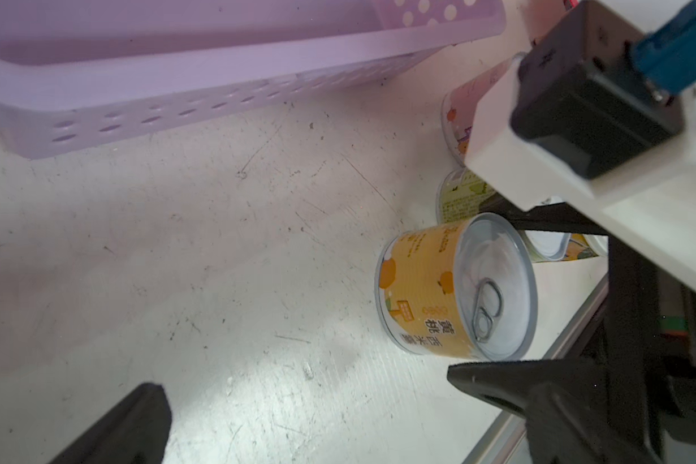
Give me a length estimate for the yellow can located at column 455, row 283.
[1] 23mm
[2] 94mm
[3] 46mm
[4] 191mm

2

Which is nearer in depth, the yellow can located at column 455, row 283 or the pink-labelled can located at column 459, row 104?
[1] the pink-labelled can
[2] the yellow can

2

